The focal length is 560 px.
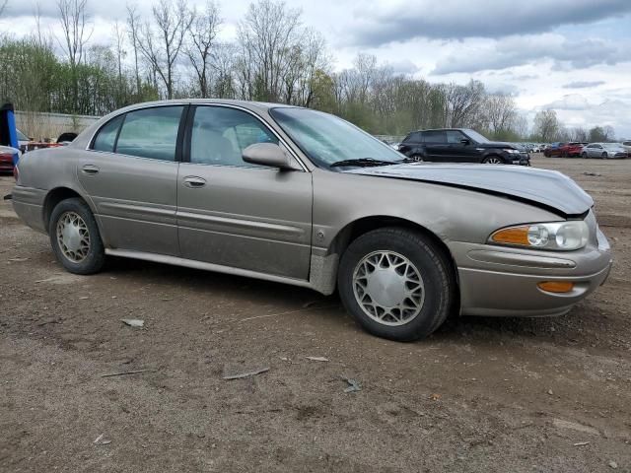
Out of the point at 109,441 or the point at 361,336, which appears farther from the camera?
the point at 361,336

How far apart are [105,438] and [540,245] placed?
7.79 feet

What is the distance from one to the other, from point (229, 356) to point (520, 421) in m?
1.59

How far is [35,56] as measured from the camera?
111ft

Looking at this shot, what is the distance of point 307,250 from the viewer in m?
3.67

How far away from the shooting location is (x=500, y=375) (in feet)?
9.92

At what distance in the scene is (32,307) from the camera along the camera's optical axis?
4074mm

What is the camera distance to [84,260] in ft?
15.9

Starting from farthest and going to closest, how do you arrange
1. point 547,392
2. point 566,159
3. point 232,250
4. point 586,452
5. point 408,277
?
point 566,159 > point 232,250 > point 408,277 > point 547,392 > point 586,452

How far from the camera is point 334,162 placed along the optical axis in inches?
151

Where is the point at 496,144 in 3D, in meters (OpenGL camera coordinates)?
(5.94, 3.03, -18.38)

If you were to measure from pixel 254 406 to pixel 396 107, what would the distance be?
74156 mm

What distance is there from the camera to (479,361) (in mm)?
3215

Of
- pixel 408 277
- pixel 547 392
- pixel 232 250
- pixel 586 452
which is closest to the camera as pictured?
pixel 586 452

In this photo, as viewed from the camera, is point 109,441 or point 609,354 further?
point 609,354

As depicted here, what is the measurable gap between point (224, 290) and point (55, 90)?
37.8m

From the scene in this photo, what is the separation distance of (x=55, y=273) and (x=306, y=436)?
3.48 m

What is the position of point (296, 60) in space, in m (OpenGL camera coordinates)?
(-1.63, 14.92, -47.44)

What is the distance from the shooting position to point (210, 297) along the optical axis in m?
4.34

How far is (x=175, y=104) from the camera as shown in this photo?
4.44 metres

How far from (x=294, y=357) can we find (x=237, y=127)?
1788 millimetres

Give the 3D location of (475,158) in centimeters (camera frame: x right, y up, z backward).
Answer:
(530, 259, -1852)

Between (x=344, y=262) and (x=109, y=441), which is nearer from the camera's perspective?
(x=109, y=441)
